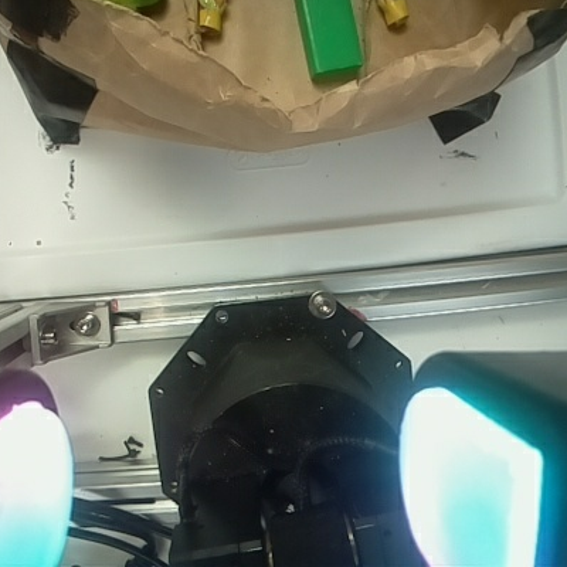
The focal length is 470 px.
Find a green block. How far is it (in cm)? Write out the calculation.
Position in the image: (326, 14)
Opposite edges: (301, 29), (354, 18)
Size in pixels = √((354 − 301)² + (29 − 18)²) = 54 px
Real size ≈ 3.2 cm
Distance = focal length × real size ÷ size in pixels = 470 × 3.2 ÷ 54 = 27.9 cm
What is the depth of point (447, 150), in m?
0.28
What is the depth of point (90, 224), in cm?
30.0
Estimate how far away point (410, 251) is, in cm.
28.6
